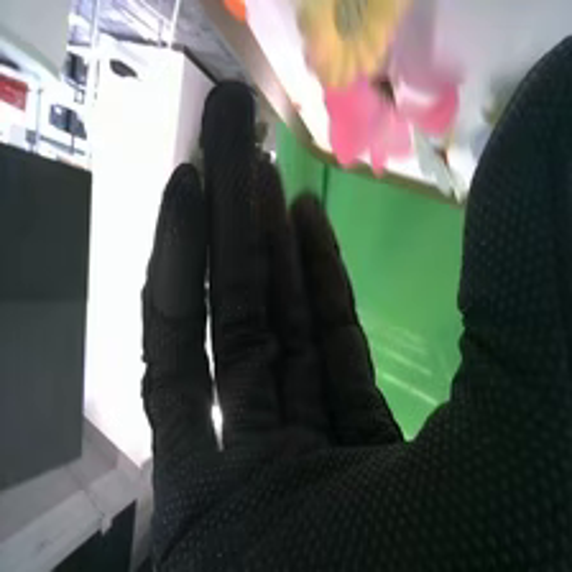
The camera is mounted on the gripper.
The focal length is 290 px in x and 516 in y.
Operator: I'm wondering how far the spot at pixel column 95, row 302 is from the spot at pixel column 343, row 131.
1) 6760 millimeters
2) 3435 millimeters
Robot: 2
Operator: Which is closest to the camera between the spot at pixel column 54, row 430 and the spot at pixel column 297, row 157?
1) the spot at pixel column 297, row 157
2) the spot at pixel column 54, row 430
Robot: 2
Operator: Give me the range from the camera to the spot at pixel column 366, row 261.
1) 1199 millimeters
2) 1838 millimeters
Robot: 1
Operator: What distance separates the spot at pixel column 54, row 430 from the spot at pixel column 297, row 157?
1) 1023 millimeters
2) 1671 millimeters
Robot: 1
Operator: Is the spot at pixel column 29, row 343 at less than 230 millimeters from the camera?
1) No
2) Yes
Robot: 1
